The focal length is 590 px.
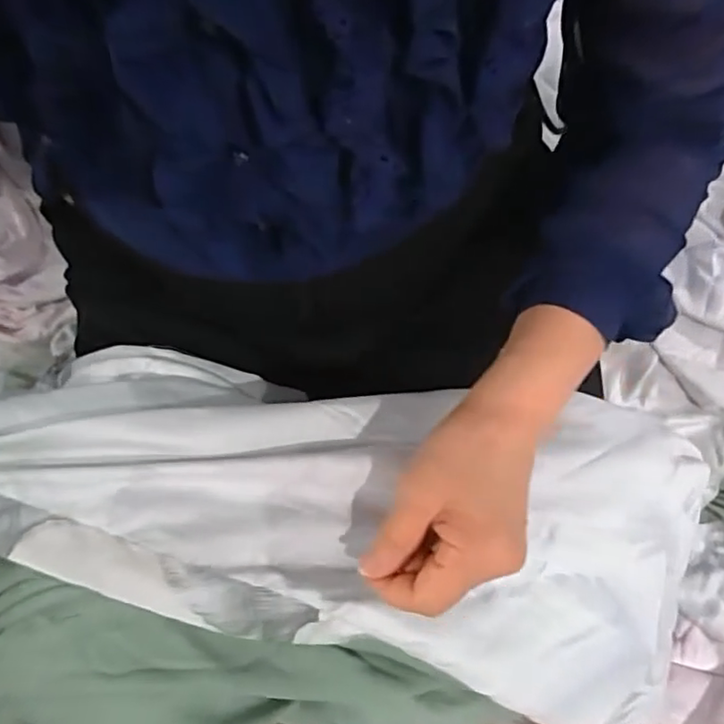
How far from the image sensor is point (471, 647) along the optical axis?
363 millimetres

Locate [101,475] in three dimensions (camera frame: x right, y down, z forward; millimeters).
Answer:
(-140, 61, 315)

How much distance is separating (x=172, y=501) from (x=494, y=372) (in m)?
0.186

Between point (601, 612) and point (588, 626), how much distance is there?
0.044ft

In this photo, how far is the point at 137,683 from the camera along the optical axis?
0.925ft

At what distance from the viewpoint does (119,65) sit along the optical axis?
0.221 m

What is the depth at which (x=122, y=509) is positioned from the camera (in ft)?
1.019

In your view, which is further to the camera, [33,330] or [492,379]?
[33,330]

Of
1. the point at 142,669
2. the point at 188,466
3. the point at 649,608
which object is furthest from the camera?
the point at 649,608

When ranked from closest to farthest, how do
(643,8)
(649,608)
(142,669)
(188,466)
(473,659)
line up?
(643,8)
(142,669)
(188,466)
(473,659)
(649,608)

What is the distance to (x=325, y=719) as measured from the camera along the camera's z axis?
1.299ft

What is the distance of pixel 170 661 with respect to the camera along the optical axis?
11.40 inches

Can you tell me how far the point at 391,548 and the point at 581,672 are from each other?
19.5 cm

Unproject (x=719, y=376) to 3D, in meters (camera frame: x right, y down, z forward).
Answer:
(0.440, 0.020, 0.732)

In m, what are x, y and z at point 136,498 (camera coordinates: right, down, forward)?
(-0.120, 0.074, 0.313)

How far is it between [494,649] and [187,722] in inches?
7.56

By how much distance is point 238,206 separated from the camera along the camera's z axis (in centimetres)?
29.3

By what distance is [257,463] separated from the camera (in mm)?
329

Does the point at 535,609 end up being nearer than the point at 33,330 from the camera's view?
Yes

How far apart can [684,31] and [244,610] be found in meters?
0.346

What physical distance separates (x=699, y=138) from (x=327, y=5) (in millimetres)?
229

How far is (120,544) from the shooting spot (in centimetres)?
30.3

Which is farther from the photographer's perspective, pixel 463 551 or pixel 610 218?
pixel 610 218
